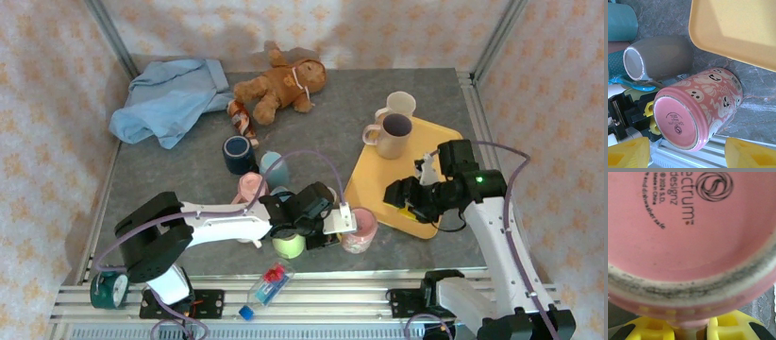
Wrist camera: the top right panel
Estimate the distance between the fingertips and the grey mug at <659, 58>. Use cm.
16.0 cm.
